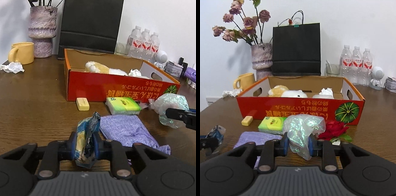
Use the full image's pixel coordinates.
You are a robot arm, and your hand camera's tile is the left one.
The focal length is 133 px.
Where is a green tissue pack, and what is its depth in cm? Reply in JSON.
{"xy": [123, 106], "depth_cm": 26.4}
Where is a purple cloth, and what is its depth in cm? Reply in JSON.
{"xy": [126, 131], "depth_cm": 20.4}
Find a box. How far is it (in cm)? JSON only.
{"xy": [103, 88], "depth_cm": 28.0}
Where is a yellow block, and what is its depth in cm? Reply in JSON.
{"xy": [83, 103], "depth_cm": 26.6}
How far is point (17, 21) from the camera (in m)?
0.528
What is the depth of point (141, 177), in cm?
5.3
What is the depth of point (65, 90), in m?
0.330
